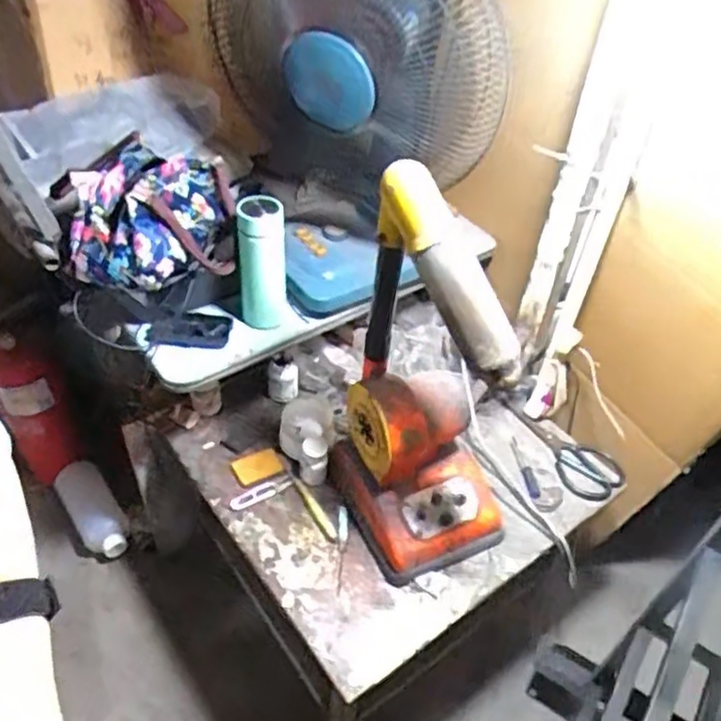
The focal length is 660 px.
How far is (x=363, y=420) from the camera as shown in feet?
2.978

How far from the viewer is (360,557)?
95.7 centimetres

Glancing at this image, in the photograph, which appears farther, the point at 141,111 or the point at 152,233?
the point at 141,111

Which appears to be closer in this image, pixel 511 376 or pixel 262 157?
pixel 511 376

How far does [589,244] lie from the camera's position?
3.114ft

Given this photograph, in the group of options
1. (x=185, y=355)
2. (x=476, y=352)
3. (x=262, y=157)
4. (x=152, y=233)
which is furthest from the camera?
(x=262, y=157)

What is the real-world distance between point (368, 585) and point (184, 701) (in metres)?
0.487

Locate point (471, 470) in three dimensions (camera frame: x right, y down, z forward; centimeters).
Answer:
(16.9, 16.7, 100.2)

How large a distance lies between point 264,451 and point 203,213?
37.8cm

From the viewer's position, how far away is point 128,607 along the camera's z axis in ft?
4.104

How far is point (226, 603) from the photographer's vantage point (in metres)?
1.275

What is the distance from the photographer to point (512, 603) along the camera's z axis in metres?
1.371

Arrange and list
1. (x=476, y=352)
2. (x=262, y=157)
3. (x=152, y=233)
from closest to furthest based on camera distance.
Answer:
(x=476, y=352) → (x=152, y=233) → (x=262, y=157)

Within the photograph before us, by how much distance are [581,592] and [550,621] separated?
90mm

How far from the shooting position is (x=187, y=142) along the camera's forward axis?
3.487 ft

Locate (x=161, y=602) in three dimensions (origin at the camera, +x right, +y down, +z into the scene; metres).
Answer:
(-0.384, 0.466, 1.270)

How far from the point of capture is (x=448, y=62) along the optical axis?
79.9cm

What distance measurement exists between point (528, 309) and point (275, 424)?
45.9 cm

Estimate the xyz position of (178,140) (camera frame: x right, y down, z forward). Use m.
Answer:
(-0.291, -0.351, 1.053)

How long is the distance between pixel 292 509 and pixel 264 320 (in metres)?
0.289

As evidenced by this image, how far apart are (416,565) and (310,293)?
1.415ft

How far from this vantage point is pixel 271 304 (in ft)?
3.207

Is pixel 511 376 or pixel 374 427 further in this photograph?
pixel 374 427
